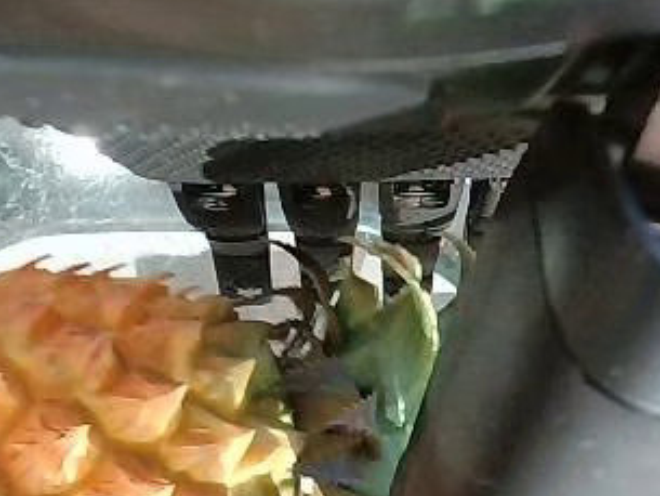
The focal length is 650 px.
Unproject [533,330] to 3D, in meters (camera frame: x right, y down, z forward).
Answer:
(0.018, 0.007, 0.057)

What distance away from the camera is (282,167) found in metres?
0.096

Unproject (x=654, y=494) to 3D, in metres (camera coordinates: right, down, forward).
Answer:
(0.030, 0.023, 0.056)

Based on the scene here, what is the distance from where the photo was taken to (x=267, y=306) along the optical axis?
0.132 metres

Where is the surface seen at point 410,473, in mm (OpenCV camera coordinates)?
(10, 28, 76)

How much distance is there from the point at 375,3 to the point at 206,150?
45 millimetres

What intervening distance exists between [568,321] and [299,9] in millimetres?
32

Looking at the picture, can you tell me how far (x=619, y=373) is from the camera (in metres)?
0.052

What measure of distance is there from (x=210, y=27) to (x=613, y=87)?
0.032 metres

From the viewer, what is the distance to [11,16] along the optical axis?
5.5 centimetres

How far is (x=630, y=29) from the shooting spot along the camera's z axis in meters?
0.050

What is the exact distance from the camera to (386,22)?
0.053 meters

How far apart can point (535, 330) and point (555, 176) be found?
13 mm

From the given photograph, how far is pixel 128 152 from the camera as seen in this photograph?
3.52 inches

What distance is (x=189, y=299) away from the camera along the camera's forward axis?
0.436 feet

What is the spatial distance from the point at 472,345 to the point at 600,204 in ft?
0.066

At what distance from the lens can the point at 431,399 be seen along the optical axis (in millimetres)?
72
